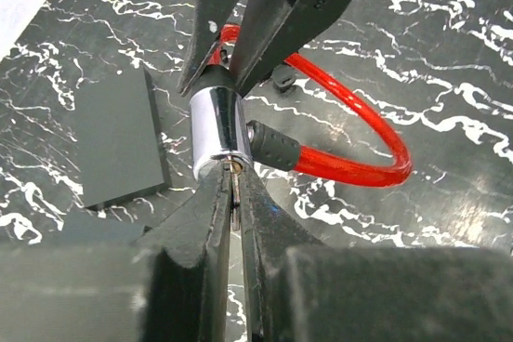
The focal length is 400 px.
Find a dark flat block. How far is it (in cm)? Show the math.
Position in the image: (123, 136)
Edges: (76, 145), (159, 130)
Span in pixels = sqrt((159 - 76)^2 + (145 - 130)^2) = 84 px
Real span ≈ 10.6 cm
Distance from the camera = focal length * real span / span in pixels = 400 * 10.6 / 84 = 50.5 cm
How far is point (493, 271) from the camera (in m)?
0.032
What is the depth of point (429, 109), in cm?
44.3
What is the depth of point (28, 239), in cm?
48.2
